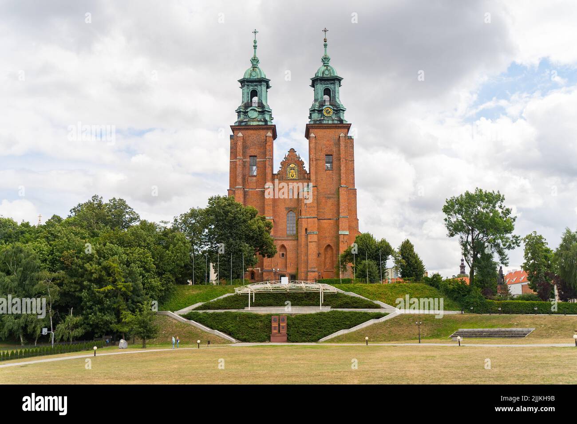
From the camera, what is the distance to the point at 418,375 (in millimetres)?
16828

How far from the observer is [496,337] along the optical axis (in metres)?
39.5

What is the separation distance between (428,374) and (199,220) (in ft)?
170

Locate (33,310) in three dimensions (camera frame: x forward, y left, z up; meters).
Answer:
(40.16, 20.54, -7.95)

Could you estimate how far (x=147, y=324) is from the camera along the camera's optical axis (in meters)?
38.1

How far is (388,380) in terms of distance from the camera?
15.8m

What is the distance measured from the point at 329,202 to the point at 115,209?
31624mm

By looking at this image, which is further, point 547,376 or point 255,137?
point 255,137

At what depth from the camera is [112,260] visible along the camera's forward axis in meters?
44.6

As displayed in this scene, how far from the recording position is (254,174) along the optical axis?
75.4 m

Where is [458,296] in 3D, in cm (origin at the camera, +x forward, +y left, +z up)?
(5369, -1833, -915)

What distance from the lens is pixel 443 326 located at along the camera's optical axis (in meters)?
45.4

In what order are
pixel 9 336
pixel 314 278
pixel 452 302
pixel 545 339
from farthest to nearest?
pixel 314 278, pixel 452 302, pixel 9 336, pixel 545 339

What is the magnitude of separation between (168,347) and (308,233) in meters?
35.8

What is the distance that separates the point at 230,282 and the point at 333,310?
52.4 ft

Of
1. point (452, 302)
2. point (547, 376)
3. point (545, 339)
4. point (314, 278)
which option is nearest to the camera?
point (547, 376)

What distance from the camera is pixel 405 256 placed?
227ft

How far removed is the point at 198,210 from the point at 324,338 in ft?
94.9

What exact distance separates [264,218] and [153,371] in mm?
51324

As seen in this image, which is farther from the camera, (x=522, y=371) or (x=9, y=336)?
(x=9, y=336)

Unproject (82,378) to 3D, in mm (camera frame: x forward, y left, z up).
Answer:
(17547, 7240, -5881)

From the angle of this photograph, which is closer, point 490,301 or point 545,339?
point 545,339
